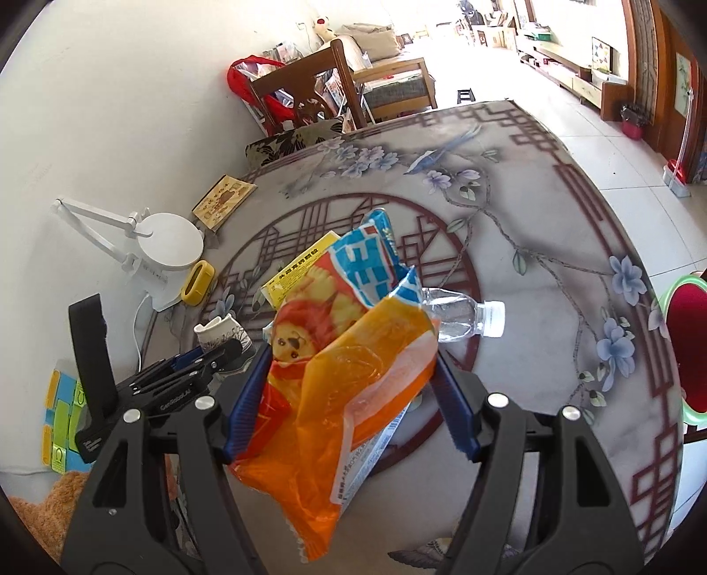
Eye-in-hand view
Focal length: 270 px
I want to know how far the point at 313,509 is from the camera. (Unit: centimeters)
7.5 centimeters
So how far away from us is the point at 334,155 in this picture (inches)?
21.4 inches
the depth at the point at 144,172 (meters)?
0.537 meters
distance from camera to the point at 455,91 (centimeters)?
209.4 centimeters
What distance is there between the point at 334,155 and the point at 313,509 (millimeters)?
583 millimeters
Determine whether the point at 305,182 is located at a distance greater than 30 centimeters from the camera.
yep
